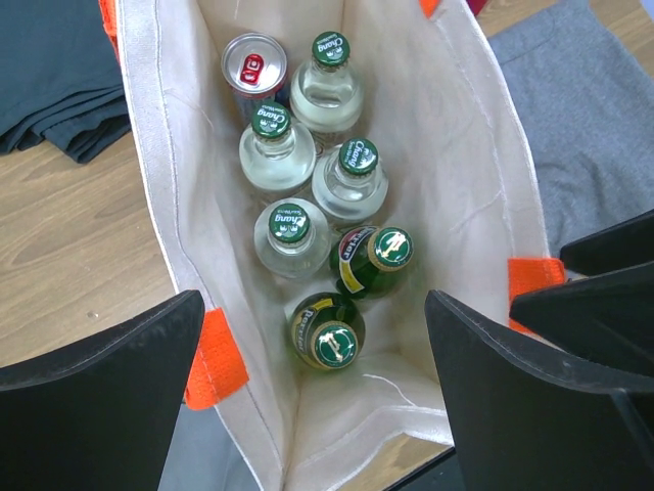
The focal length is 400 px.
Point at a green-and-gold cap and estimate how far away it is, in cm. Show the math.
Pixel: (271, 120)
Endpoints: (251, 120), (289, 120)
Span in the image = 289 − 251 = 38 px
True span ≈ 2.6 cm
Depth = focal length × true span ÷ span in the image = 400 × 2.6 ÷ 38 = 27.4 cm
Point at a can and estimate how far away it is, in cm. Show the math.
Pixel: (255, 63)
Endpoints: (230, 85), (286, 62)
Span in the image = √((286 − 230)² + (85 − 62)²) = 61 px
True span ≈ 4.9 cm
Depth = focal length × true span ÷ span in the image = 400 × 4.9 ÷ 61 = 32.1 cm
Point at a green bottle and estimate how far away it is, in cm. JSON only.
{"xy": [328, 327], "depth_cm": 24.2}
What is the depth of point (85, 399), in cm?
8.0
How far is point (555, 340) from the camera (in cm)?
17.7
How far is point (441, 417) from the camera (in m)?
0.188
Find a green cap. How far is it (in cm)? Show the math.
Pixel: (330, 48)
Endpoints: (312, 49), (349, 49)
Span in the image = 349 − 312 = 37 px
True span ≈ 2.7 cm
Depth = focal length × true span ÷ span in the image = 400 × 2.7 ÷ 37 = 29.2 cm
